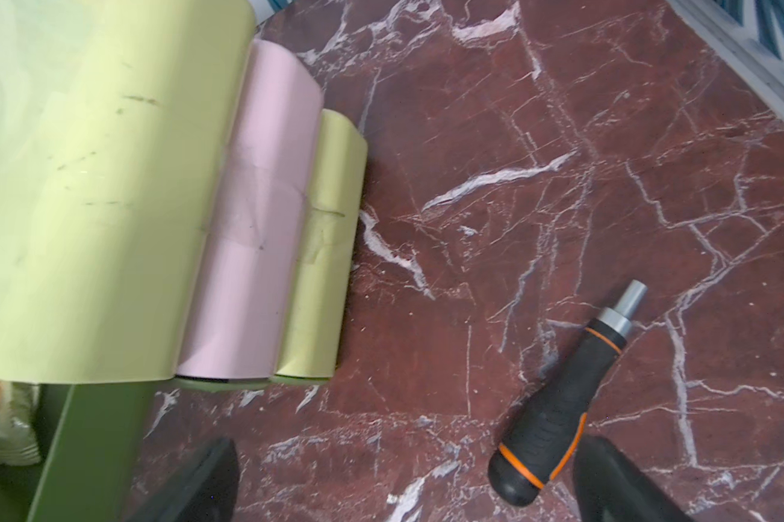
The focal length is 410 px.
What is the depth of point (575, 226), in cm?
30.7
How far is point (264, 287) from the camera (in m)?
0.24
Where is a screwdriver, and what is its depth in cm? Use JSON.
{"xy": [539, 442], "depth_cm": 24.2}
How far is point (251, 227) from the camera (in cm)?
23.2
